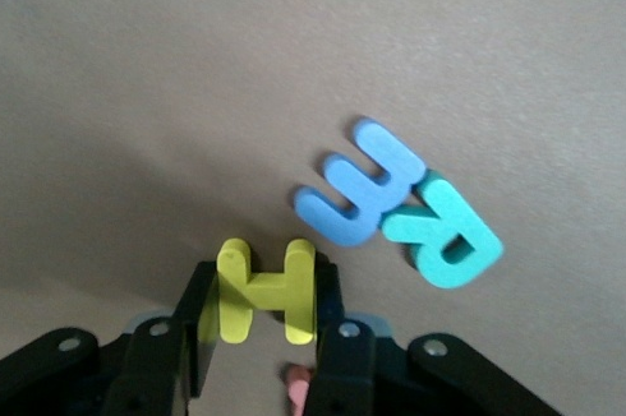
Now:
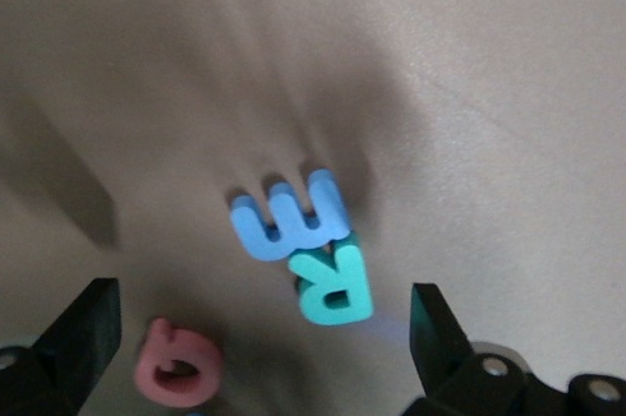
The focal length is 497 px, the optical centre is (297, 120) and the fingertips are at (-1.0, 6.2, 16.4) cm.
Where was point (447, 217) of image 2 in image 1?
[519, 102]
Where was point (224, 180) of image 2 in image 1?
[275, 184]
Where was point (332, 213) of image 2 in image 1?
[396, 157]
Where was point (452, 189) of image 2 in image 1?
[505, 69]
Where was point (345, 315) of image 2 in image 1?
[476, 263]
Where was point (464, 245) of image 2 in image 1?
[557, 123]
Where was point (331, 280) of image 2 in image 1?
[437, 229]
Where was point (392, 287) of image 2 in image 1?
[508, 208]
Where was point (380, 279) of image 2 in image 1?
[489, 205]
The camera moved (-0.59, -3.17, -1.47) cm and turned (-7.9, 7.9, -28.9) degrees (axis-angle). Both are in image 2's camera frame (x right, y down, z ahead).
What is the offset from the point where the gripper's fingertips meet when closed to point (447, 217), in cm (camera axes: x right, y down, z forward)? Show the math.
In image 1: (519, 102)
Lens distortion: small
Without the rotation = (519, 102) rotated by (7.9, -7.9, 28.9) degrees = (442, 127)
Disparity in y = 127 - 217 = -90 px
Pixels from centre = 127 - 120 = 7 px
Depth = (focal length × move down - pixels from centre × move ahead) / disparity = (497 × (-3.17) - 7 × (-1.47)) / (-90) = (-1575.49 - (-10.29)) / (-90) = -1565.2 / (-90) = 17.4 cm
Right of the camera = (x - centre x) × depth / focal length = (447 - 297) × 17.4 / 497 = 5.3 cm
Down from the camera = (y - centre y) × depth / focal length = (217 - 120) × 17.4 / 497 = 3.4 cm
Offset = (right, down, depth) - fingertips = (5.3, 3.4, 17.4) - (-1.0, 6.2, 16.4) = (6.3, -2.8, 1.0) cm
If I closed now, would that point be between the fingertips? no
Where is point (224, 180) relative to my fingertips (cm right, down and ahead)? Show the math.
In image 1: (275, 184)
Lens distortion: small
Without the rotation = (275, 184) rotated by (7.9, -7.9, 28.9) degrees = (197, 83)
Disparity in y = 83 - 180 = -97 px
Pixels from centre = 83 - 120 = -37 px
Depth = (focal length × move down - pixels from centre × move ahead) / disparity = (497 × (-3.17) - (-37) × (-1.47)) / (-97) = (-1575.49 - 54.39) / (-97) = -1629.88 / (-97) = 16.8 cm
Right of the camera = (x - centre x) × depth / focal length = (224 - 297) × 16.8 / 497 = -2.5 cm
Down from the camera = (y - centre y) × depth / focal length = (180 - 120) × 16.8 / 497 = 2.0 cm
Offset = (right, down, depth) - fingertips = (-2.5, 2.0, 16.8) - (-1.0, 6.2, 16.4) = (-1.5, -4.2, 0.4) cm
If I closed now, would that point be between the fingertips? no
